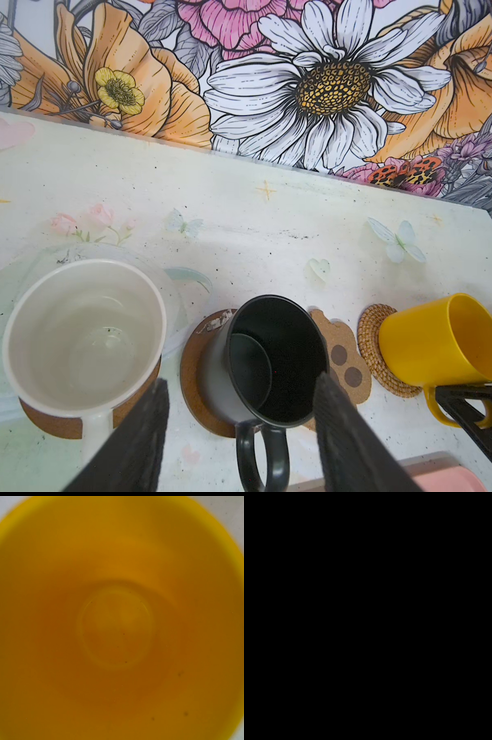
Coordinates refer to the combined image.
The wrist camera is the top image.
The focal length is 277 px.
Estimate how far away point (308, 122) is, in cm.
43.1
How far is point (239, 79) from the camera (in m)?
0.367
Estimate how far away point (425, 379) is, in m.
0.301
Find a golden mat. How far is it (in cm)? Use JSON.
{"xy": [370, 341], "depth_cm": 35.5}
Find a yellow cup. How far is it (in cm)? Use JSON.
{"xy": [444, 341], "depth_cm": 26.5}
